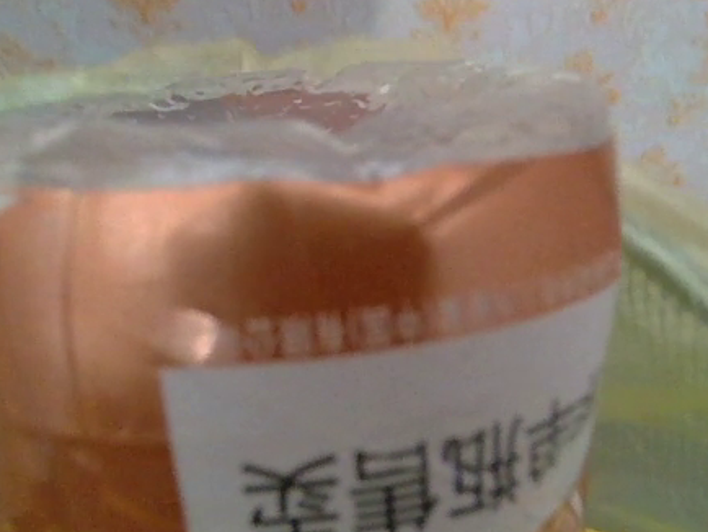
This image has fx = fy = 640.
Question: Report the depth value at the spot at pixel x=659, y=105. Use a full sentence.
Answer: The z-distance from the camera to the spot at pixel x=659, y=105 is 36.1 cm.

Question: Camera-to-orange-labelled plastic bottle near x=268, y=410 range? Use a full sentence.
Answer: Along the camera's viewing axis, the orange-labelled plastic bottle near x=268, y=410 is 4.5 cm out.

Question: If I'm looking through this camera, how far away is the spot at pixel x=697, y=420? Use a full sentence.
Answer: The estimated depth of the spot at pixel x=697, y=420 from the camera is 13.2 cm.

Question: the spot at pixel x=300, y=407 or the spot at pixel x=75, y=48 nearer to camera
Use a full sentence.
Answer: Of the two, the spot at pixel x=300, y=407 and the spot at pixel x=75, y=48, the one nearest the camera is the spot at pixel x=300, y=407.

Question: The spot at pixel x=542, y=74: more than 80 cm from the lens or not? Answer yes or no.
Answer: No.

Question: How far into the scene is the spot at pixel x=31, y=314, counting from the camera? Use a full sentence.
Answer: The spot at pixel x=31, y=314 is at a depth of 4.6 cm.

